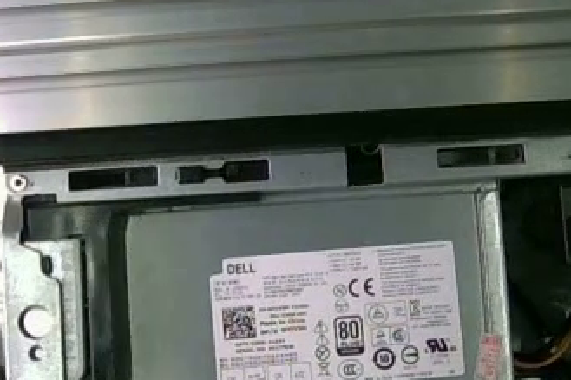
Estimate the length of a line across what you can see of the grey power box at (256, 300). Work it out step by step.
True size ≈ 15.1 cm
Edges: (10, 318), (504, 283)
Apparent size = √((504 - 10)² + (318 - 283)²) = 495 px
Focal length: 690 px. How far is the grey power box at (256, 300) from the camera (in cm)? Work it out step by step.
Depth = focal length × true size / apparent size = 690 × 15.1 / 495 = 21.0 cm
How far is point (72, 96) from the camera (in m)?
0.38
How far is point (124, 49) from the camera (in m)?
0.38
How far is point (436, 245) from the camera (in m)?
0.22
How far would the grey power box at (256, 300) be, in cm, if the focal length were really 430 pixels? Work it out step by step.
Depth = focal length × true size / apparent size = 430 × 15.1 / 495 = 13.1 cm
